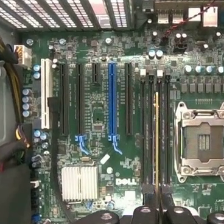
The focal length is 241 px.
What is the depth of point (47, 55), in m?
0.31
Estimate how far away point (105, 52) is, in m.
0.31
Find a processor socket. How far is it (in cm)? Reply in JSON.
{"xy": [204, 143], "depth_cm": 30.6}
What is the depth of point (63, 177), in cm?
30.0
